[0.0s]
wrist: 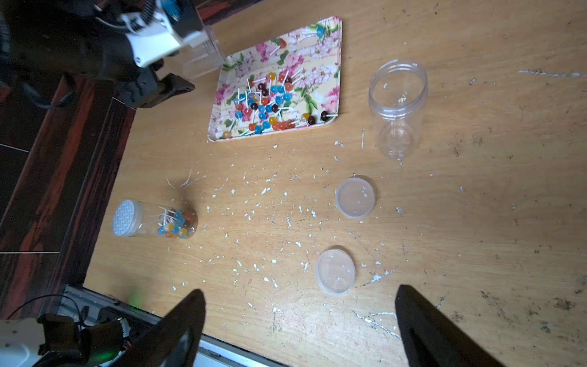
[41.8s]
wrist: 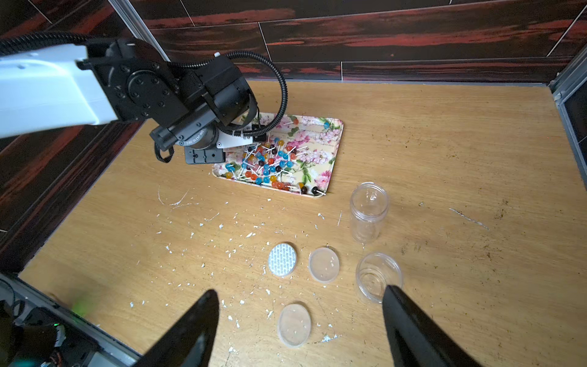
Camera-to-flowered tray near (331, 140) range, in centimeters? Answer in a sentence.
In this image, the depth of the flowered tray near (331, 140) is roughly 49.8 cm.
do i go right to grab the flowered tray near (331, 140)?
Yes
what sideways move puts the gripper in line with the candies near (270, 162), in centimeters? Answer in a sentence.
Measured left/right from the fingertips, the candies near (270, 162) sit 6.9 cm left.
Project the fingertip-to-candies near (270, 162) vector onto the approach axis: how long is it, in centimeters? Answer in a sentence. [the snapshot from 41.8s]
For the fingertips to be even with the candies near (270, 162), the arm must advance 40.3 cm.
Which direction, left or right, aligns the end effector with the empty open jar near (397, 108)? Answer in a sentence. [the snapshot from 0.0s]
Compared with the jaws, the empty open jar near (397, 108) is off to the right.
